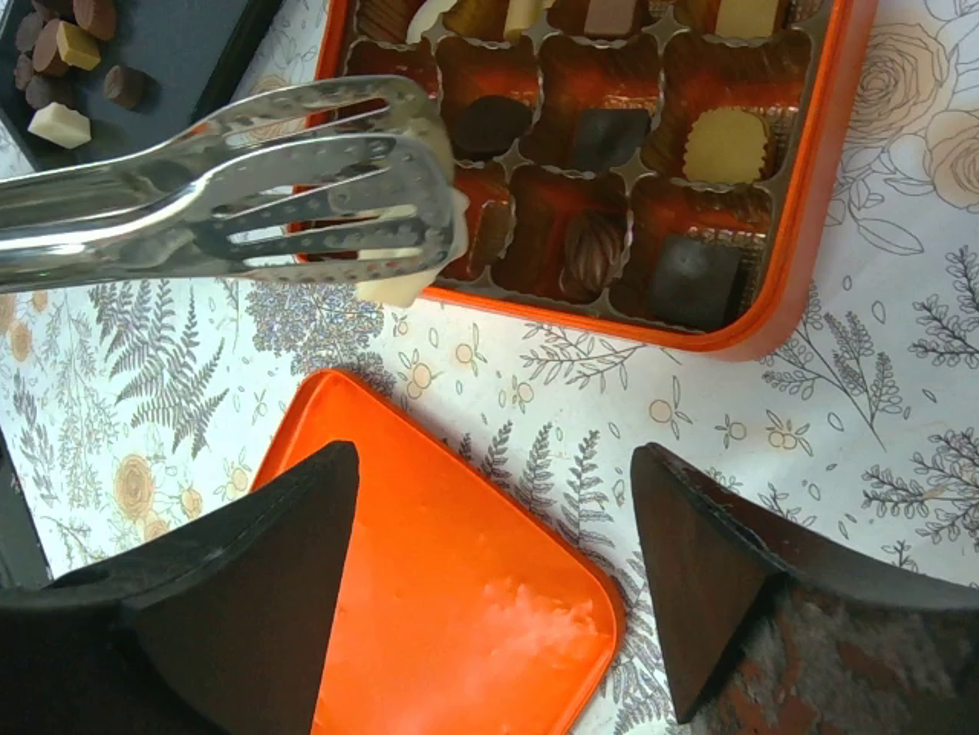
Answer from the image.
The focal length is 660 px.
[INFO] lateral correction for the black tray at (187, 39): left
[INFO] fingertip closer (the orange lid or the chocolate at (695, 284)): chocolate
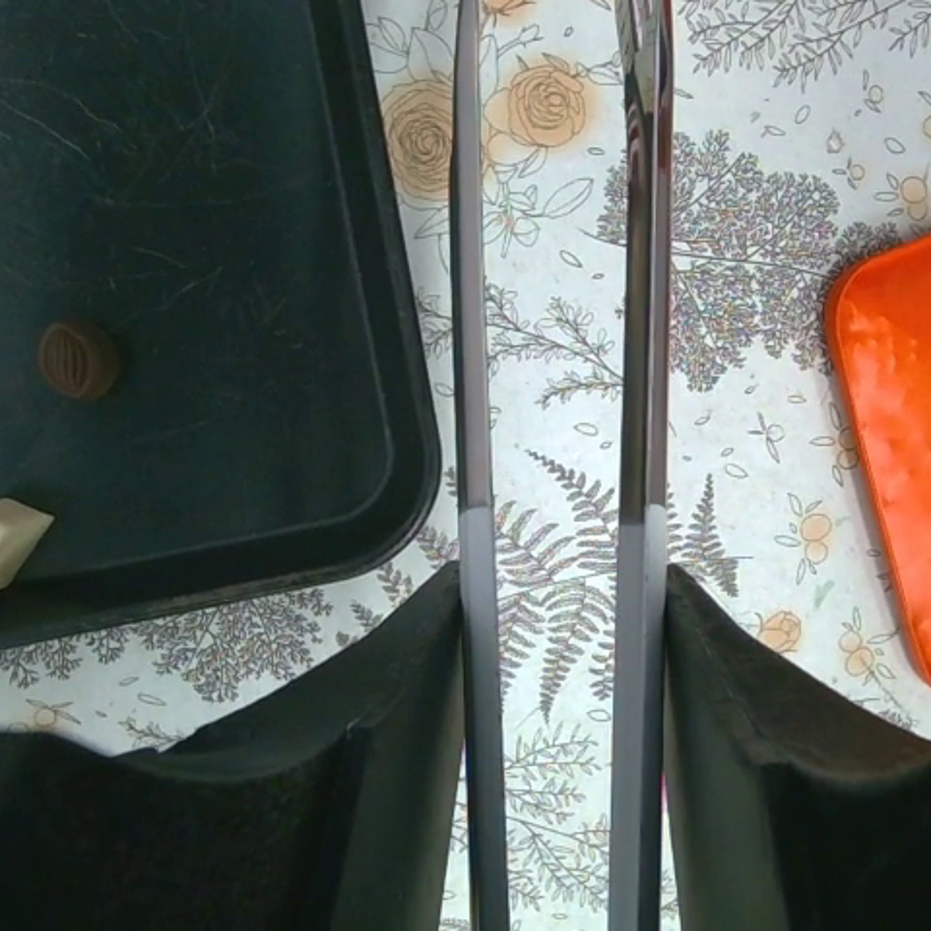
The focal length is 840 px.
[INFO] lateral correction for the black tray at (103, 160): left
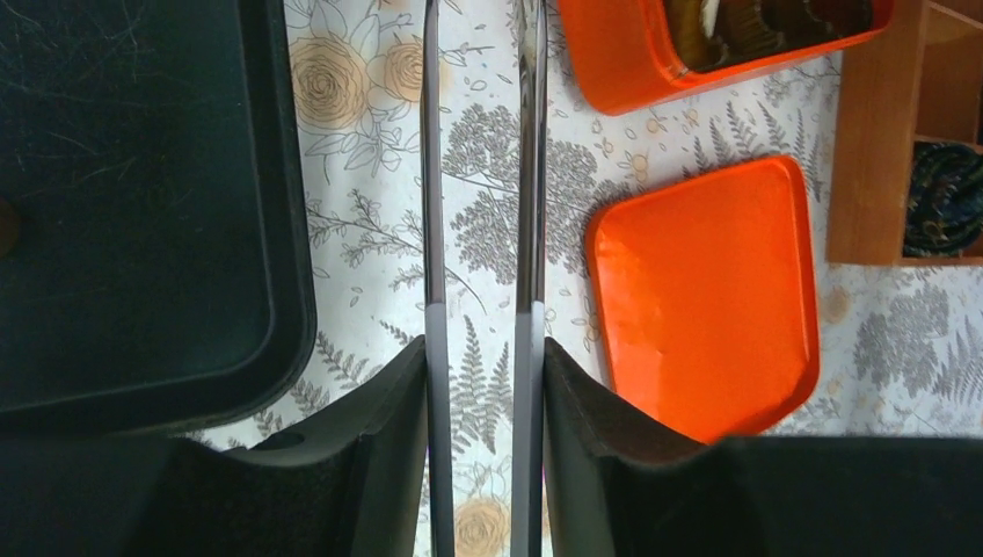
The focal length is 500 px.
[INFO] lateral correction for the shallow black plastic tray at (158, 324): left
